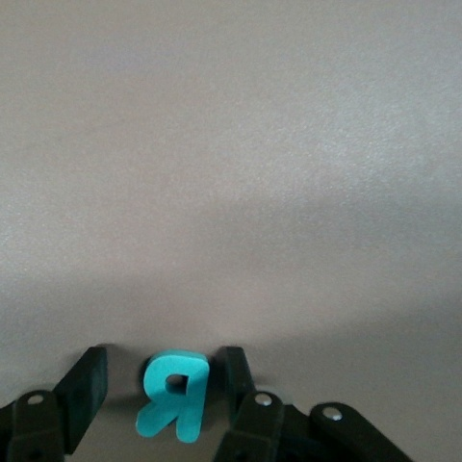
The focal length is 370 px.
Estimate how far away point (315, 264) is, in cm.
15.3
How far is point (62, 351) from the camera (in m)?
0.152
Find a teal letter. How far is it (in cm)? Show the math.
Pixel: (170, 403)
Opposite edges: (168, 423), (179, 351)
Size in pixels = √((179 − 168)² + (423 − 351)²) = 73 px
Actual size ≈ 2.9 cm
Depth = focal length × actual size / size in pixels = 370 × 2.9 / 73 = 14.7 cm
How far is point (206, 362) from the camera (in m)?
0.146
